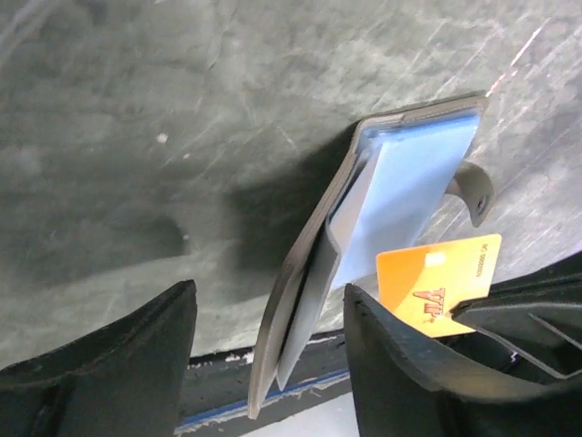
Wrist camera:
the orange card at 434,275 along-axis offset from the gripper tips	3.5 centimeters
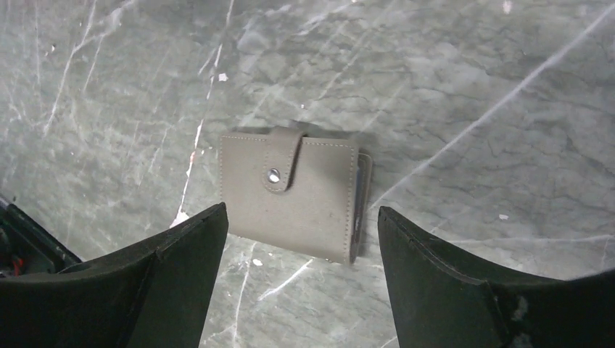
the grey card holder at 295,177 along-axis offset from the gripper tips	4.6 centimeters
